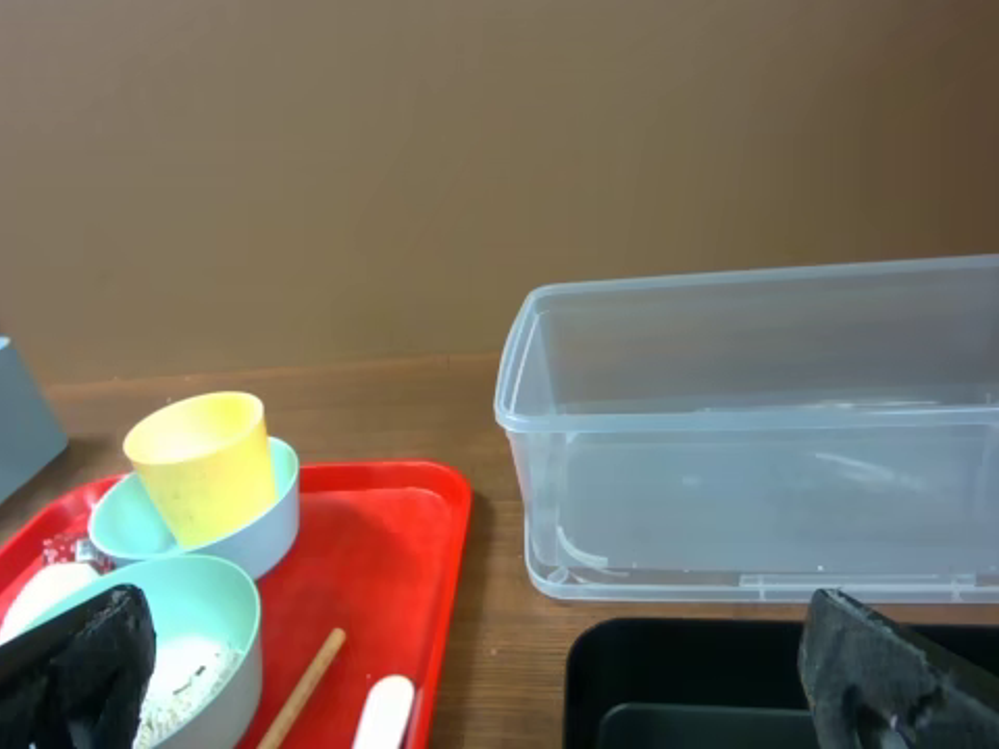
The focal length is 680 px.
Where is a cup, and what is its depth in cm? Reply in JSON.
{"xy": [217, 469], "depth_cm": 35.2}
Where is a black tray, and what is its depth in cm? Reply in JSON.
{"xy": [679, 683], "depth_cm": 27.2}
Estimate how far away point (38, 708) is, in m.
0.071
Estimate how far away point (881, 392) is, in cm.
45.1
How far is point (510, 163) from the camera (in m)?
0.556
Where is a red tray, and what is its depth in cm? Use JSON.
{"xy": [365, 579], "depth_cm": 37.3}
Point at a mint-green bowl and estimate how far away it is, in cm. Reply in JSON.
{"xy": [198, 589], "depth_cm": 33.1}
